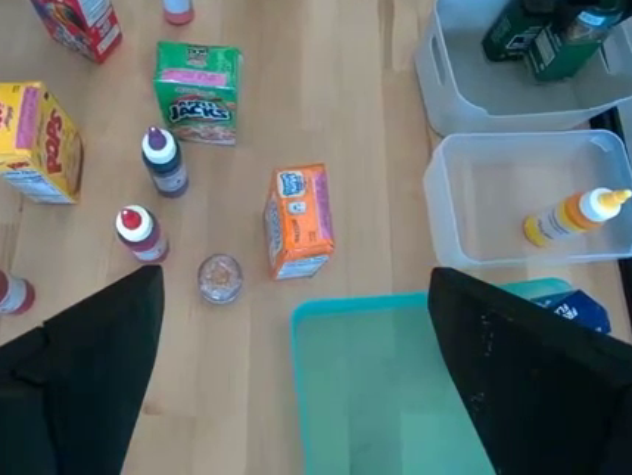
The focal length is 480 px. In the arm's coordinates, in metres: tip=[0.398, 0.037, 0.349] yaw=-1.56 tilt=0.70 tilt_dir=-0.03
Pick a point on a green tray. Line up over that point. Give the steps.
Green tray: pixel (377, 373)
Spot straight below the gripper: (256, 354)
Error right in the picture ≈ 0.116 m
Error up in the picture ≈ -0.017 m
Picture right, in the arm's axes = (cos(yaw), sin(yaw)) = (cos(-1.56), sin(-1.56)) = (0.011, -1.000)
Picture up, in the arm's axes = (-sin(yaw), cos(yaw)) = (1.000, 0.011)
Move = error right × picture right + error up × picture up = 0.116 × (0.011, -1.000) + (-0.017) × (1.000, 0.011) = (-0.016, -0.116) m
Target = tip + move = (0.398, 0.037) + (-0.016, -0.116) = (0.382, -0.079) m
Length of the move = √((-0.016)² + (-0.116)²) = 0.117 m
Lined up already (within 0.02 m)? 0.117 ≥ 0.02, so no
